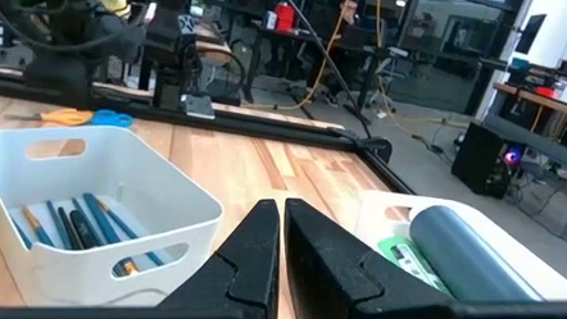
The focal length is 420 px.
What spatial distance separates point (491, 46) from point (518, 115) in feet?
4.583

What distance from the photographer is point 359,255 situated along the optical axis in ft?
0.245

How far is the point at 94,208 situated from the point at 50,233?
2.00 inches

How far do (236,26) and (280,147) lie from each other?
2.938m

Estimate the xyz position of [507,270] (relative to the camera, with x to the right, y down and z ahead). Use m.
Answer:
(0.169, 0.084, 0.328)

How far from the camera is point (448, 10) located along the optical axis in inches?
155.82

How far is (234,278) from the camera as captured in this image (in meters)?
0.065

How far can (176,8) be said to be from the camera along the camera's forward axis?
24.64 inches

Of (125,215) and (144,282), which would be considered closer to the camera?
(144,282)

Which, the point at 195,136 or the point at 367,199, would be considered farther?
the point at 195,136

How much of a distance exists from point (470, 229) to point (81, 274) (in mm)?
320

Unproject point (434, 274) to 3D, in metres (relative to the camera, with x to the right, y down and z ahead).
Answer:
(0.130, 0.100, 0.372)

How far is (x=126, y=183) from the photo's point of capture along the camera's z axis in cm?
42.0

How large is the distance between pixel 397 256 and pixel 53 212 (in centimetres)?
33.0

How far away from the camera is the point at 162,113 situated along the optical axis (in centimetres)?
70.3

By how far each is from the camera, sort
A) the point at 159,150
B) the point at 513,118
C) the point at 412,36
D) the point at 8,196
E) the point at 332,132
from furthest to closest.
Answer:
the point at 412,36
the point at 513,118
the point at 332,132
the point at 159,150
the point at 8,196

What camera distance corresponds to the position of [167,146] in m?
0.621

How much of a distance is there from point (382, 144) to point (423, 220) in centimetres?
44.3

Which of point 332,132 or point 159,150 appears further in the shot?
point 332,132

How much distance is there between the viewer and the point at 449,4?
3947 millimetres

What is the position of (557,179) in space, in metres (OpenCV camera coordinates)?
(1.897, 0.142, 3.025)

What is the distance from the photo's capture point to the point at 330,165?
2.361 feet

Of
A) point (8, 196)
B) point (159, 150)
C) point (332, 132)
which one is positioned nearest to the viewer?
point (8, 196)
